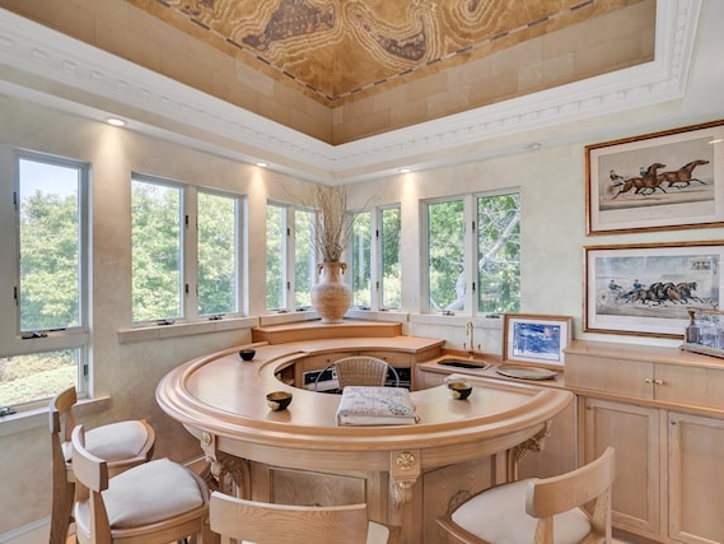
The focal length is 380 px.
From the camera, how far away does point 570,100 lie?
2.72m

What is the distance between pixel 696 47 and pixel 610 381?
186cm

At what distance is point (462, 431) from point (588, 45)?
10.0ft

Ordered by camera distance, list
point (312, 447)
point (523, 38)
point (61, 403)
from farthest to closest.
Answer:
point (523, 38) > point (61, 403) > point (312, 447)

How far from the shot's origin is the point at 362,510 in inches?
35.0

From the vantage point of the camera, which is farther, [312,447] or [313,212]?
[313,212]

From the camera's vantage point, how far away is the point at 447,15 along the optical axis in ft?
10.7

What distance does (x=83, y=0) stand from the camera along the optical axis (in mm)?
2524

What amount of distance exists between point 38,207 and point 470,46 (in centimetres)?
351

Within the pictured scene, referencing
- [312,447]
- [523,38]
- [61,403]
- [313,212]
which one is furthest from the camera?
[313,212]

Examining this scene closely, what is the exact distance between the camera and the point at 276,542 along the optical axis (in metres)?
0.92

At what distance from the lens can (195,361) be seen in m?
2.76

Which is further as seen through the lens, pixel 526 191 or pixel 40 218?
pixel 526 191

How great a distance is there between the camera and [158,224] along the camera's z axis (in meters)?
3.09

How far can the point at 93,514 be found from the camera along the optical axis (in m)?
1.30

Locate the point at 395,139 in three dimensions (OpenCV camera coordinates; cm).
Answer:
(33, -128, 368)

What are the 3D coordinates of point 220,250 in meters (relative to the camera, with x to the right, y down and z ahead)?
(-1.28, -0.20, 3.53)

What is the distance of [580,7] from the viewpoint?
283 centimetres

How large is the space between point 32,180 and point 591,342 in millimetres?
4003

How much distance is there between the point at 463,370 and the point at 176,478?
216 cm

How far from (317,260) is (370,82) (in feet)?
6.58

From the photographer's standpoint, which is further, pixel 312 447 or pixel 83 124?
pixel 83 124

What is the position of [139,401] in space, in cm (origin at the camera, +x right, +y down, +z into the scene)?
(-162, 95, 285)
